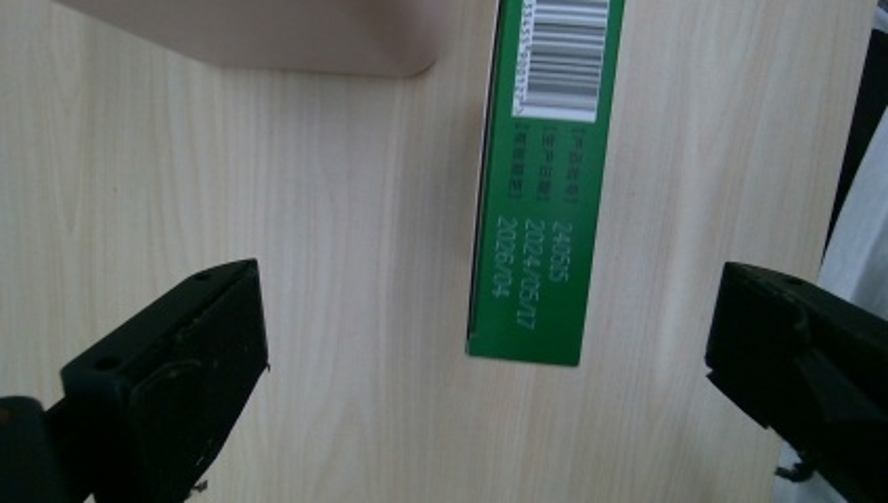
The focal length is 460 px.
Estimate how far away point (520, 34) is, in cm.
10.6
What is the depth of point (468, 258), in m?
0.253
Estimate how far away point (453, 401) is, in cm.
26.6
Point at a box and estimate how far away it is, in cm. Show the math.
Position in the image: (545, 210)
Edge pixels: (479, 170), (600, 184)
Apparent size = sqrt((600 - 479)**2 + (184 - 170)**2) = 122 px
Real size ~ 2.9 cm
Depth = focal length * real size / apparent size = 460 * 2.9 / 122 = 10.9 cm
